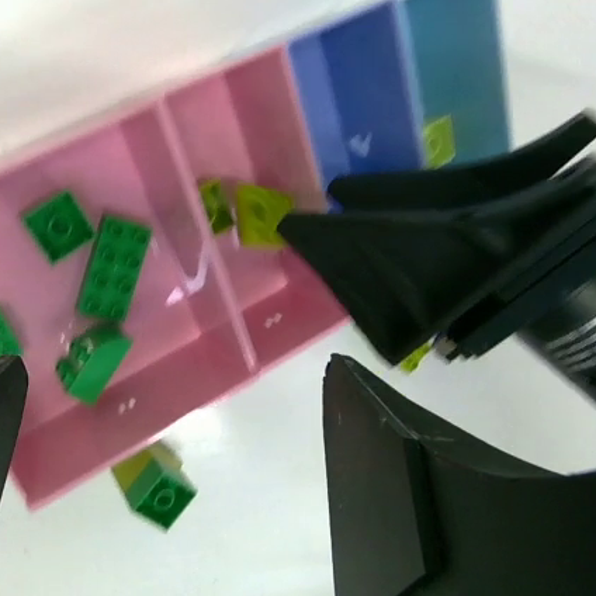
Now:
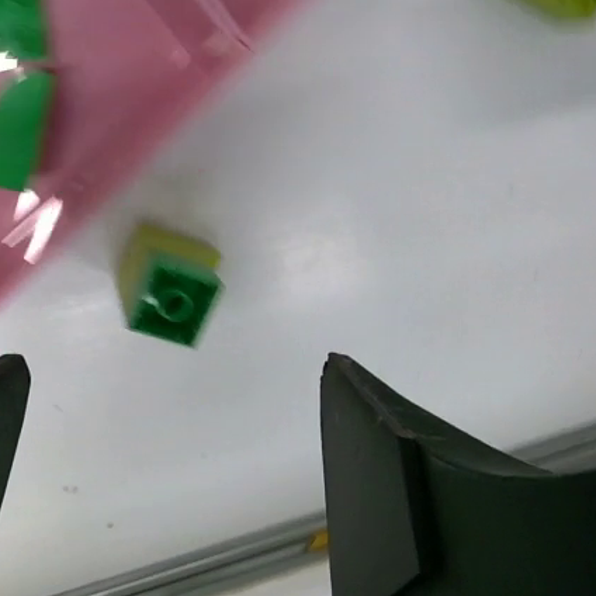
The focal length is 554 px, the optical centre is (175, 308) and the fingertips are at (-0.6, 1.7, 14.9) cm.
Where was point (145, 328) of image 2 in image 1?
[141, 513]
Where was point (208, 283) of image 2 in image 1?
[189, 490]
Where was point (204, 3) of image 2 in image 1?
[243, 340]
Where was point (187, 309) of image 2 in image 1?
[170, 505]
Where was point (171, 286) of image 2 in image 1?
[166, 489]
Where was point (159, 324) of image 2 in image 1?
[150, 513]
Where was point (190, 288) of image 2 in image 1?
[175, 492]
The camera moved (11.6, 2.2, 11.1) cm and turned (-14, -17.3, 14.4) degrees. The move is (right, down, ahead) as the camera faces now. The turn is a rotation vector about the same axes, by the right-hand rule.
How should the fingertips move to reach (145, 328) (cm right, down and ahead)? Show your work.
Match in image 1: (141, 513)
Lens distortion: small
With the camera's turn undone = (141, 513) rotated by (14, 17.3, -14.4) degrees = (342, 355)
Parallax in x = 342 - 145 = 197 px
Pixels from centre = 342 - 175 = 167 px
Depth = (focal length * move right - pixels from centre * move ahead) / parallax = (554 * 11.6 - 167 * 11.1) / 197 = (6426.4 - 1853.7) / 197 = 4572.7 / 197 = 23.2 cm
Right of the camera = (x - centre x) * depth / focal length = (145 - 175) * 23.2 / 554 = -1.3 cm
Down from the camera = (y - centre y) * depth / focal length = (328 - 308) * 23.2 / 554 = 0.8 cm
From the fingertips = (right, down, depth) - fingertips = (-1.3, 0.8, 23.2) - (-0.6, 1.7, 14.9) = (-0.7, -0.9, 8.3) cm
Would the fingertips close on that exact spot? no
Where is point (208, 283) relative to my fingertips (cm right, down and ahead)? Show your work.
Match in image 1: (189, 490)
Lens distortion: small
With the camera's turn undone = (189, 490) rotated by (14, 17.3, -14.4) degrees = (387, 325)
Parallax in x = 387 - 208 = 179 px
Pixels from centre = 387 - 175 = 212 px
Depth = (focal length * move right - pixels from centre * move ahead) / parallax = (554 * 11.6 - 212 * 11.1) / 179 = (6426.4 - 2353.2) / 179 = 4073.2 / 179 = 22.8 cm
Right of the camera = (x - centre x) * depth / focal length = (208 - 175) * 22.8 / 554 = 1.4 cm
Down from the camera = (y - centre y) * depth / focal length = (283 - 308) * 22.8 / 554 = -1.0 cm
From the fingertips = (right, down, depth) - fingertips = (1.4, -1.0, 22.8) - (-0.6, 1.7, 14.9) = (2.0, -2.7, 7.9) cm
Would the fingertips close on that exact spot? no
